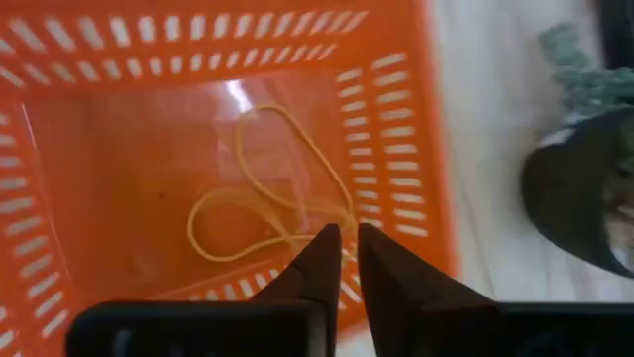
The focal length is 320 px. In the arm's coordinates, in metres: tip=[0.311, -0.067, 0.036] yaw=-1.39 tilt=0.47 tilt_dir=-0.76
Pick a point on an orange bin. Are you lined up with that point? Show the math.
Orange bin: pixel (135, 75)
Spot straight below the gripper: (299, 210)
Gap right in the picture ~ -0.067 m
Gap up in the picture ~ 0.055 m
Picture right, in the arm's axes = (cos(yaw), sin(yaw)) = (cos(-1.39), sin(-1.39)) = (0.180, -0.984)
Picture up, in the arm's axes = (-sin(yaw), cos(yaw)) = (0.984, 0.180)
Move = gap right * picture right + gap up * picture up = -0.067 * (0.180, -0.984) + 0.055 * (0.984, 0.180) = (0.042, 0.076) m
Goal = tip + move = (0.311, -0.067) + (0.042, 0.076) = (0.353, 0.009) m
Length of the move = sqrt(0.042**2 + 0.076**2) = 0.087 m
Lined up (within 0.02 m)? 0.087 >= 0.02, so no
